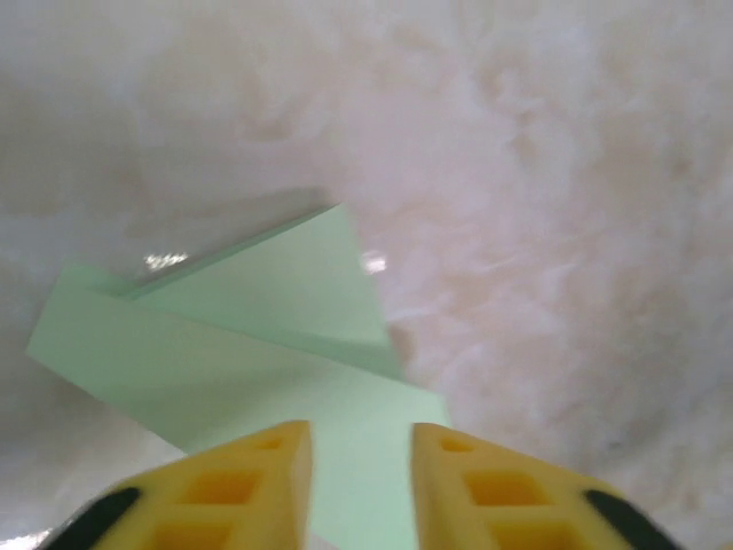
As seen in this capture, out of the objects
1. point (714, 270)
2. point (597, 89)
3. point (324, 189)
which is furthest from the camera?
point (714, 270)

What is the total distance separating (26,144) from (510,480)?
11.1cm

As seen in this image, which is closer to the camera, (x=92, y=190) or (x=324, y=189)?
(x=92, y=190)

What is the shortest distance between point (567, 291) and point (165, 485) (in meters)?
0.18

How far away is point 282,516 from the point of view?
0.211 feet

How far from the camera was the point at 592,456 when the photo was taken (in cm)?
21.8

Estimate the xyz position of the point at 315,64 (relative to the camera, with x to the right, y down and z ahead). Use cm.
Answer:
(-1.2, -5.8, 12.2)

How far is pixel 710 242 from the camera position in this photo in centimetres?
26.8

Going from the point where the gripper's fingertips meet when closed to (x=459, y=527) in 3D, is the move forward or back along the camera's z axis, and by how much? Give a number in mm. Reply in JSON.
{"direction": "back", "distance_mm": 37}

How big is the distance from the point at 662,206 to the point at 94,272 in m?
0.26

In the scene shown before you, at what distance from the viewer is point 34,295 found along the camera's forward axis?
94mm

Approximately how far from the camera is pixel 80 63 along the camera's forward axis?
94 mm

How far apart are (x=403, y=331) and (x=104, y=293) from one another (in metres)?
0.09

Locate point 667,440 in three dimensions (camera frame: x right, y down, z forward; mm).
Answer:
(180, 95, 261)

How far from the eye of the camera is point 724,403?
0.993ft

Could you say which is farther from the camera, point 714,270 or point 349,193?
point 714,270

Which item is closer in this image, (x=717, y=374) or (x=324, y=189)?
(x=324, y=189)

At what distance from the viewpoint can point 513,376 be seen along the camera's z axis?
0.591ft

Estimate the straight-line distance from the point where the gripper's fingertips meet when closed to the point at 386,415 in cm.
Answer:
5.5

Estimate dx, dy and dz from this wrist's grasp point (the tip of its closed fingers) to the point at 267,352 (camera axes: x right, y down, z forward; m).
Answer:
(-0.026, -0.014, 0.028)

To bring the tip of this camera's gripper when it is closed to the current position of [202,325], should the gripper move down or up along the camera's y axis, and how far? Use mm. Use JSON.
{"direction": "up", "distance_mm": 23}

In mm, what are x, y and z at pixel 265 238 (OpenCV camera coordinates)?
(-25, -11, 119)

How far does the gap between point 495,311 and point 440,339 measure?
0.093ft

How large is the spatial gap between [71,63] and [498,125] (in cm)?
13.0

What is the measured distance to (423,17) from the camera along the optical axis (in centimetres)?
13.9

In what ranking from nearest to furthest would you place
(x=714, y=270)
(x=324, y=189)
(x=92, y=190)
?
(x=92, y=190)
(x=324, y=189)
(x=714, y=270)

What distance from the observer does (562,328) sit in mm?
195
